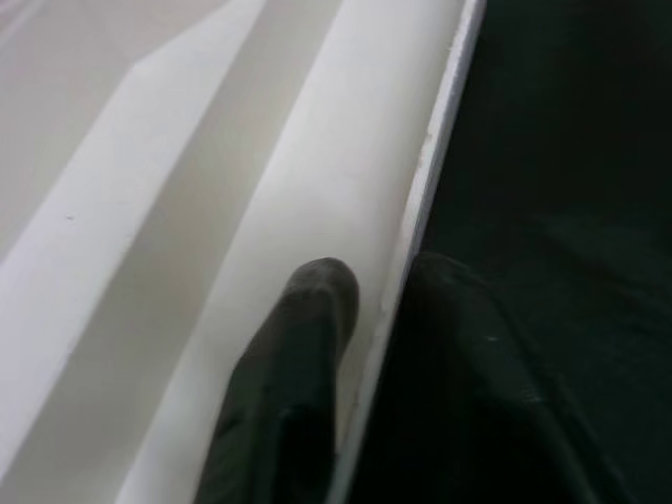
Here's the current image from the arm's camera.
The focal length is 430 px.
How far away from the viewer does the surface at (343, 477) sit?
7 centimetres
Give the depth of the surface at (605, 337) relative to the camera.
10 centimetres
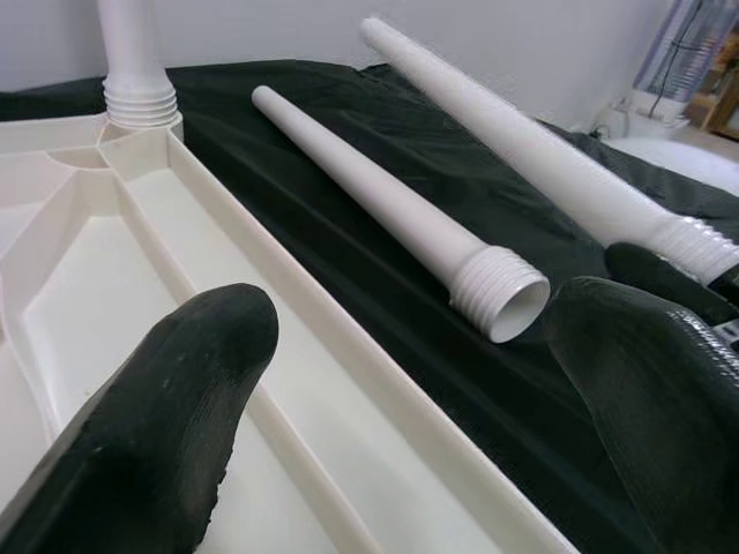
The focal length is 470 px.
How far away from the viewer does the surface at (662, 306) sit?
7 centimetres
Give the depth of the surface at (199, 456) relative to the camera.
7 centimetres
